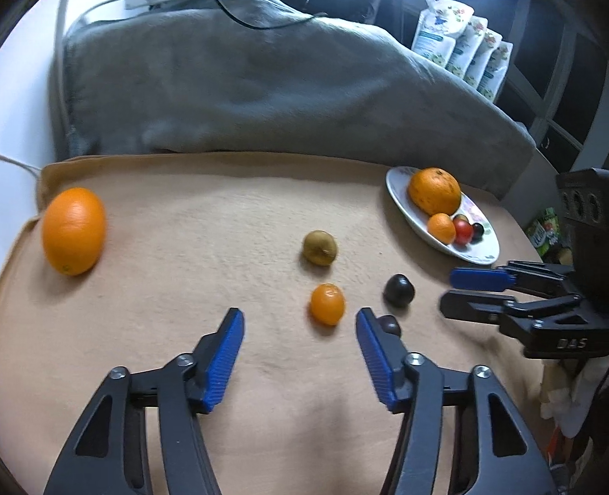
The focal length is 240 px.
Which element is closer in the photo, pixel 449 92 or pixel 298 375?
pixel 298 375

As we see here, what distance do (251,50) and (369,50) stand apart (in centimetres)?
12.7

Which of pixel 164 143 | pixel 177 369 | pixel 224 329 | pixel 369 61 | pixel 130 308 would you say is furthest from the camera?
pixel 164 143

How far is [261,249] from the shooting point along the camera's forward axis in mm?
196

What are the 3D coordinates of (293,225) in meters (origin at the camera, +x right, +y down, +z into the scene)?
(-0.010, -0.020, 0.221)

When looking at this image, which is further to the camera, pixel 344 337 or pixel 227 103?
pixel 227 103

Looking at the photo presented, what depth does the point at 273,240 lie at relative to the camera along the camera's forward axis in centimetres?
20.5

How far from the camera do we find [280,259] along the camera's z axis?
7.61 inches

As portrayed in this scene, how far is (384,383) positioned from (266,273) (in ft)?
0.42

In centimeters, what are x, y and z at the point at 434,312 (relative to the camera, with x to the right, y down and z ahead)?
(11.7, 5.8, 18.9)

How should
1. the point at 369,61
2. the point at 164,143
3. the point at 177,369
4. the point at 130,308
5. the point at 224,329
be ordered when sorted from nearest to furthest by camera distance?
1. the point at 177,369
2. the point at 224,329
3. the point at 130,308
4. the point at 369,61
5. the point at 164,143

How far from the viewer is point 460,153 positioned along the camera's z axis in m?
0.32

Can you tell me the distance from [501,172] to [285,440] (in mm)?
566

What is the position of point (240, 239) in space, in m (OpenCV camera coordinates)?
(-0.054, -0.007, 0.197)

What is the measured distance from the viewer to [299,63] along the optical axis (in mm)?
194

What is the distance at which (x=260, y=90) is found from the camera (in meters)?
0.20

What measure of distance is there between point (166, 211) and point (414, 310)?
0.784 ft

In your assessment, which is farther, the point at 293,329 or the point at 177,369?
the point at 293,329

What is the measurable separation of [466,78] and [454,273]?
0.53m

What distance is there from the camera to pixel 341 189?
0.903ft

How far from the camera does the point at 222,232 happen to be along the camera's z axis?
197mm

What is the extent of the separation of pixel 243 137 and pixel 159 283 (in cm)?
17.2

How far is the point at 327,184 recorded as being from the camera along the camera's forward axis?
0.903 ft
